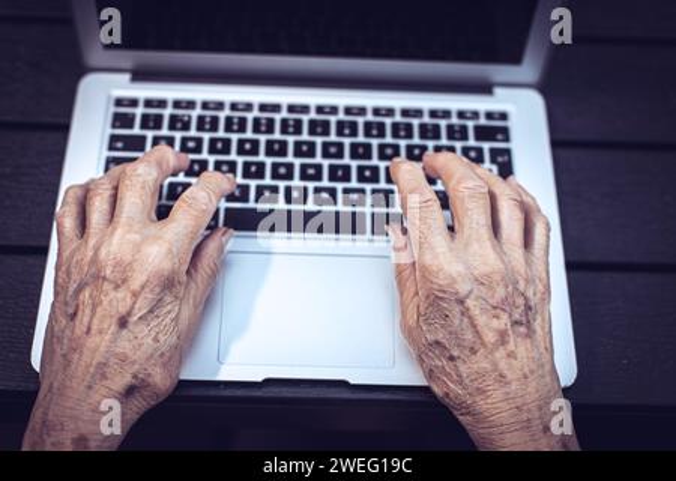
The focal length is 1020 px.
Question: Next, the distance between the laptop hinge at x=313, y=83 and the laptop keyboard at x=304, y=157.
Answer: About 64 mm.

Question: i need the depth for the laptop hinge
Answer: About 717 mm.

Question: If I'm looking through this camera, how far away is the laptop keyboard?
Answer: About 684 mm.

